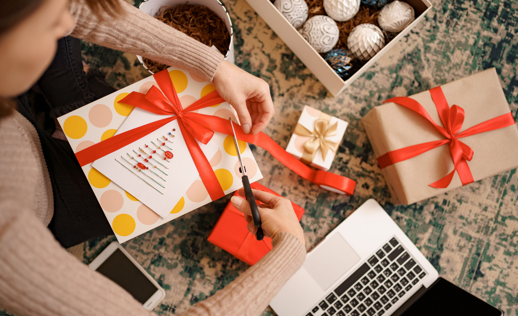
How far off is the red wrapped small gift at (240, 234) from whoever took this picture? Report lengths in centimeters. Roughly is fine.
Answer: The red wrapped small gift at (240, 234) sits about 66 cm away.
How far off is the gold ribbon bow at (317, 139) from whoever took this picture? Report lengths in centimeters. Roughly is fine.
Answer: The gold ribbon bow at (317, 139) sits about 66 cm away.
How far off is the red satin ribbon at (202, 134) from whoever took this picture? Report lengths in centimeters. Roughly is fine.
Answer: The red satin ribbon at (202, 134) sits about 52 cm away.
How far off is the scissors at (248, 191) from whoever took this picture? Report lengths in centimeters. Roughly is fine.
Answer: The scissors at (248, 191) sits about 52 cm away.
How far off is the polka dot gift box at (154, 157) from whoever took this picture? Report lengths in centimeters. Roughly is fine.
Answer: The polka dot gift box at (154, 157) sits about 53 cm away.
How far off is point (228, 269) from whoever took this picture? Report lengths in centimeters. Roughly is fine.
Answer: Point (228, 269) sits about 70 cm away.
